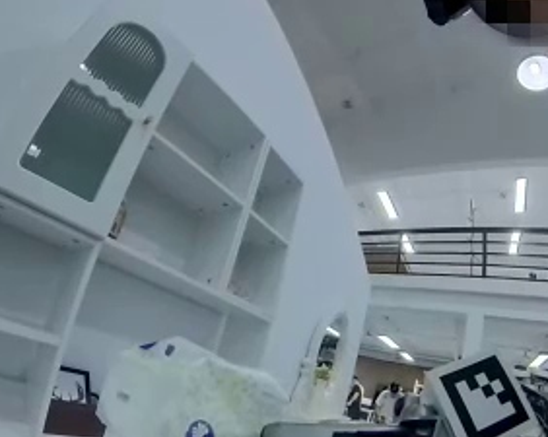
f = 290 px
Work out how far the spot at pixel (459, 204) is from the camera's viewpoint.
Approximately 5.1 m.
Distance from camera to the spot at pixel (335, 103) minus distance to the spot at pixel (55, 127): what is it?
4.6 m, approximately.
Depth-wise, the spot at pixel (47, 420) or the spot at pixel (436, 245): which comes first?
The nearer one is the spot at pixel (47, 420).
